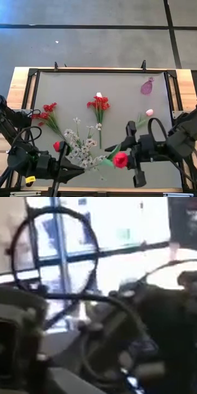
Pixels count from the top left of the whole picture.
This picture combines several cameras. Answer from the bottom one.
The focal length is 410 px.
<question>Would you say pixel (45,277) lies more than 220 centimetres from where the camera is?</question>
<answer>yes</answer>
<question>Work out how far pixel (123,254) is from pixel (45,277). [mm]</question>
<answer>approximately 685 millimetres</answer>
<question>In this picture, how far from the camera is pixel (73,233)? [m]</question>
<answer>approximately 3.574 metres</answer>
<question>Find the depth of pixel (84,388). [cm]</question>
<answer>approximately 9.3 centimetres</answer>
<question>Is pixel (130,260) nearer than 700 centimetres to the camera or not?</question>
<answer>yes</answer>
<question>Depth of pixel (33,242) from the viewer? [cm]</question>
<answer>approximately 327.7 centimetres</answer>
